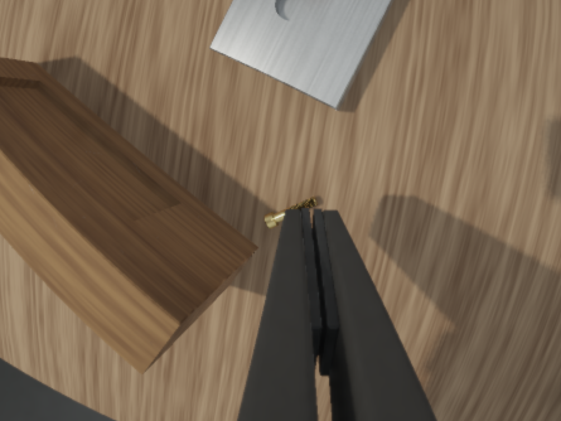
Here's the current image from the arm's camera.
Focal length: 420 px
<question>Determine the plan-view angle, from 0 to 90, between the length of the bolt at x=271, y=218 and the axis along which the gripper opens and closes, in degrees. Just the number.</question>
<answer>27</answer>
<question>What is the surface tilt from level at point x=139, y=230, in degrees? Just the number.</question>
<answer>90</answer>
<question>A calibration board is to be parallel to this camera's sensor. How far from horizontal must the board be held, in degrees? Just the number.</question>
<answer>16</answer>
